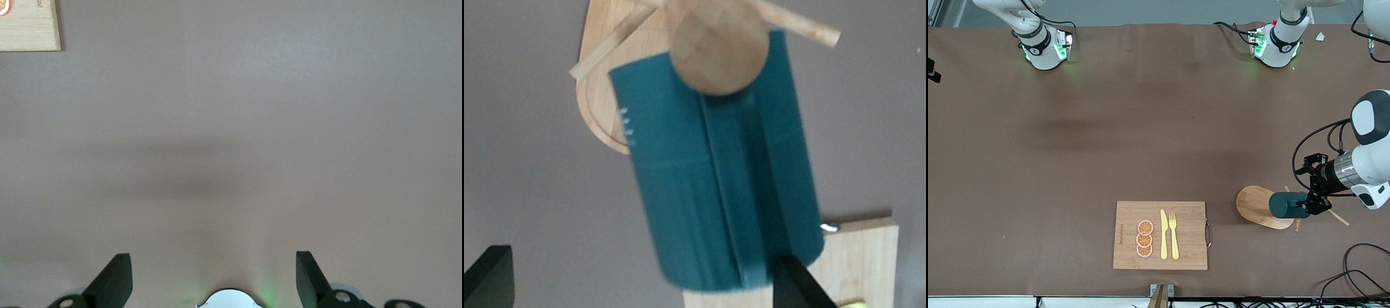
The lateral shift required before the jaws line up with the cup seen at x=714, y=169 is 2.4 centimetres to the right.
